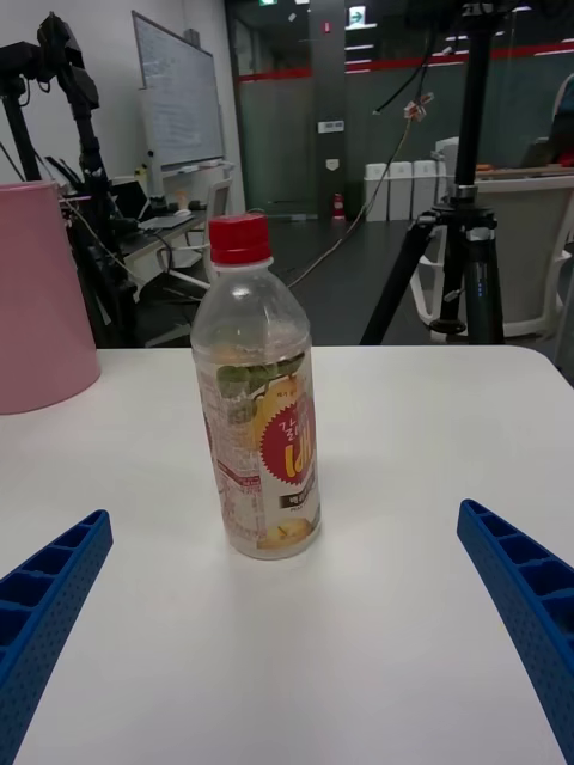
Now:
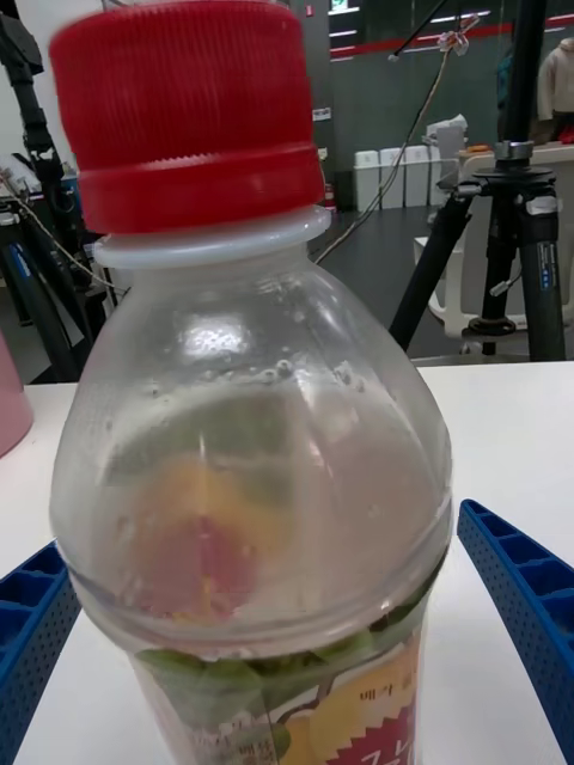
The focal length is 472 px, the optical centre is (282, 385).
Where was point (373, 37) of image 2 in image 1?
[389, 53]
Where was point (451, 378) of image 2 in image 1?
[390, 353]
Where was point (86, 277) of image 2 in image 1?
[123, 273]
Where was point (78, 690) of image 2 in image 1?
[152, 490]
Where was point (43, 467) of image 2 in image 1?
[113, 397]
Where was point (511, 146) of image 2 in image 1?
[459, 188]
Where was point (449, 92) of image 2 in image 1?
[458, 110]
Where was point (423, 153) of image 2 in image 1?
[431, 168]
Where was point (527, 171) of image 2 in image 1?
[472, 207]
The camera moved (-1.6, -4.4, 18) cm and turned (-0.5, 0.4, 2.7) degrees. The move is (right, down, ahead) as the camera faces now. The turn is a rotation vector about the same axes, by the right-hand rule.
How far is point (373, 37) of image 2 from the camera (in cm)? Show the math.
Same point in image 1: (389, 53)
Lens distortion: too large to triangulate
Depth by eye ~ 555.0 cm
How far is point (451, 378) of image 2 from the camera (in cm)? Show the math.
Same point in image 1: (390, 353)
Lens distortion: small
Without the rotation = (390, 353) rotated by (0.5, -0.4, -2.7) degrees = (385, 344)
Shift in x = 385 - 451 = -66 px
Pixels from centre = 385 - 282 = 103 px
Depth = (focal length * move right - pixels from centre * move ahead) / shift = (472 * (-1.6) - 103 * 18) / (-66) = (-755.2 - 1854) / (-66) = -2609.2 / (-66) = 39.5 cm
